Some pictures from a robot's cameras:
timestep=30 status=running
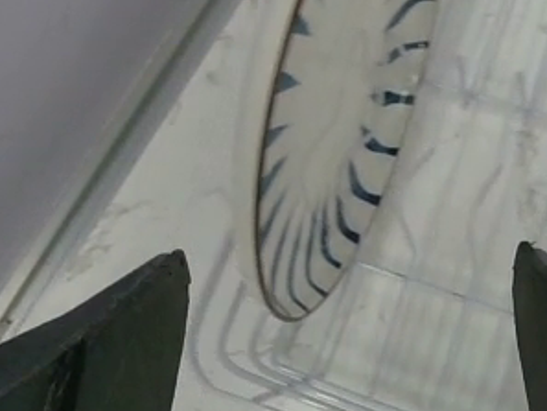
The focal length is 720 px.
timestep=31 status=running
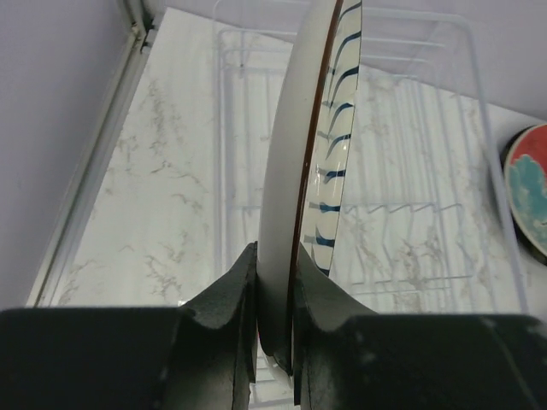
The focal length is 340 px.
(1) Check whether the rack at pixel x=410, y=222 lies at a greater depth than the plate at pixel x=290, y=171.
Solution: yes
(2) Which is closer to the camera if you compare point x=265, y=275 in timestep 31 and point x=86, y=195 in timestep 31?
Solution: point x=265, y=275 in timestep 31
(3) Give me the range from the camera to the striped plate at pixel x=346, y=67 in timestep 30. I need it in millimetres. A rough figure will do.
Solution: 312 mm
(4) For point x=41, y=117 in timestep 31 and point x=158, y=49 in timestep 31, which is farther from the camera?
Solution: point x=158, y=49 in timestep 31
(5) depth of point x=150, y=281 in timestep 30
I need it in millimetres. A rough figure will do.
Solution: 127 mm
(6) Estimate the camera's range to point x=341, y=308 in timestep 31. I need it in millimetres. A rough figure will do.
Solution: 76 mm
